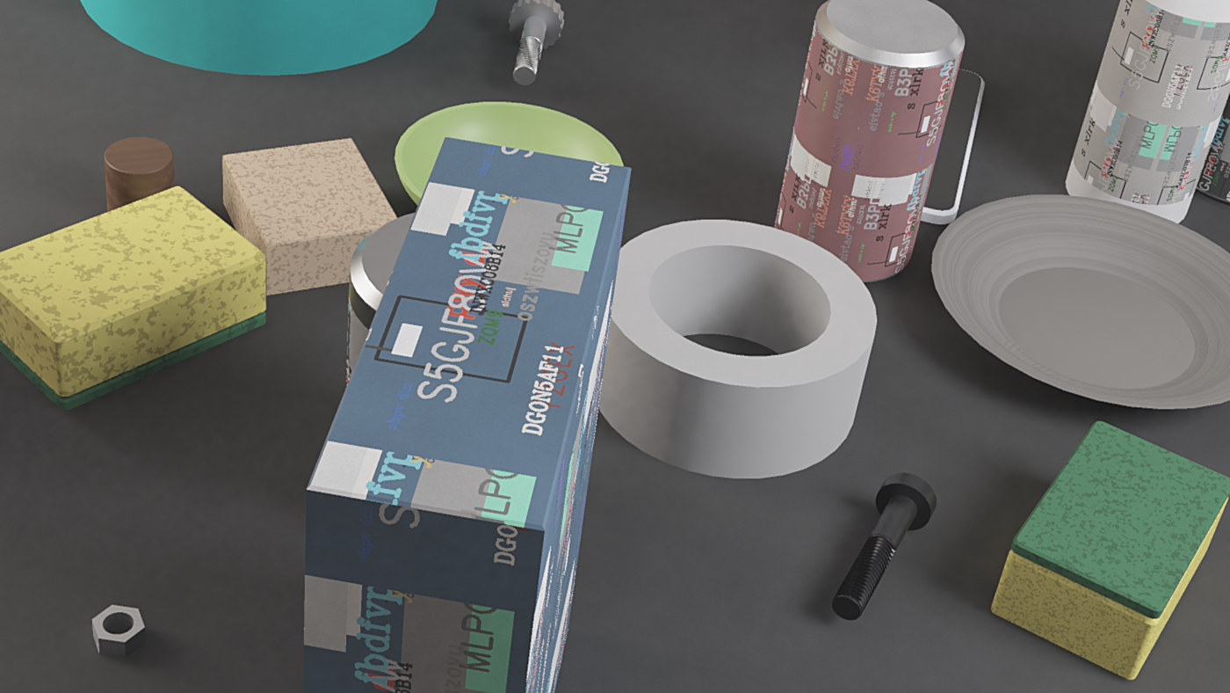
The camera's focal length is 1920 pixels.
I'm wondering how far the box at (467,435) is from the sponge at (126,295). Use cm. A rough figure will do. Answer: 34 centimetres
How far off is the bolt at (898,516) from whoever took this picture in cm? A rough figure will do. Answer: 74 centimetres
Give me the difference in range between the spot at pixel (200,54) and the sponge at (126,295), the first being farther. Use cm. A rough figure will do. Answer: 21 centimetres
Say the depth of the box at (467,435). Use cm. A rough figure will do. Answer: 47 centimetres
